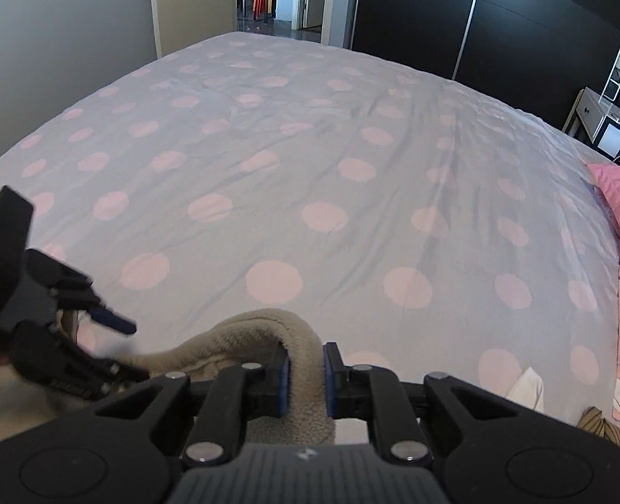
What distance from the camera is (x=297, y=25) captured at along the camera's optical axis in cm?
306.2

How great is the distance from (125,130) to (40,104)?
3.886ft

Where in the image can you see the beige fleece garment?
[300,350]

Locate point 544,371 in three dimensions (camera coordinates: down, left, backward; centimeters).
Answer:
(17.1, -34.7, -40.7)

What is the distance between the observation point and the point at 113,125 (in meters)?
0.73

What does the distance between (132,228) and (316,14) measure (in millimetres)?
3670

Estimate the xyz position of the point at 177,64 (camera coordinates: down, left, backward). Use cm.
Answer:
(-65.4, 45.4, -101.7)

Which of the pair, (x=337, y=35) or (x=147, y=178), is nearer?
(x=147, y=178)

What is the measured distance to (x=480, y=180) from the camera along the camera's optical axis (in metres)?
0.68

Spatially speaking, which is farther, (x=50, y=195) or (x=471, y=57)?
(x=471, y=57)

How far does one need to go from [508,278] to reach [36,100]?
2.03 meters

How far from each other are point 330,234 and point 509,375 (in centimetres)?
34.1

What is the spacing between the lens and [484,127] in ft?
2.83

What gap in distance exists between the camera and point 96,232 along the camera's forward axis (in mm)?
504

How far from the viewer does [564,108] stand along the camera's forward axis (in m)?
1.55

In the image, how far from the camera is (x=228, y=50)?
3.653 ft

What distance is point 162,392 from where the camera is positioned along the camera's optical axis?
0.253 ft

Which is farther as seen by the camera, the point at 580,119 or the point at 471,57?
the point at 471,57

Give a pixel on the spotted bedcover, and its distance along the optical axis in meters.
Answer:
(314, 163), 0.654 meters
